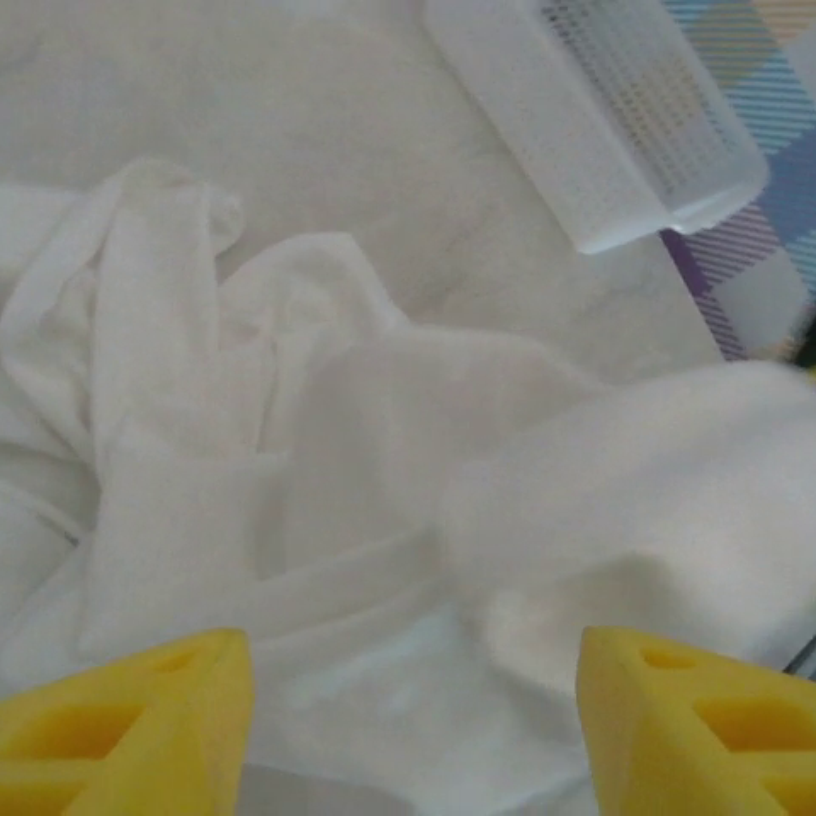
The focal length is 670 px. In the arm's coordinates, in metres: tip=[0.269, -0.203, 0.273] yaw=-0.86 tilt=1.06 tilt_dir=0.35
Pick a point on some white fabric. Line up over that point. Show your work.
White fabric: pixel (136, 449)
Where the gripper would land: (93, 737)
Error right in the picture ≈ -0.011 m (as if seen from straight overhead; perspective puts the point's pixel right of the landing spot)
Error up in the picture ≈ 0.116 m
Picture right, in the arm's axes = (cos(yaw), sin(yaw)) = (cos(-0.86), sin(-0.86)) = (0.652, -0.758)
Picture up, in the arm's axes = (-sin(yaw), cos(yaw)) = (0.758, 0.652)
Move = error right × picture right + error up × picture up = -0.011 × (0.652, -0.758) + 0.116 × (0.758, 0.652) = (0.081, 0.084) m
Goal = tip + move = (0.269, -0.203) + (0.081, 0.084) = (0.350, -0.119) m
Length of the move = √(0.081² + 0.084²) = 0.117 m
Lined up before moving (within 0.02 m)? 0.117 ≥ 0.02, so no
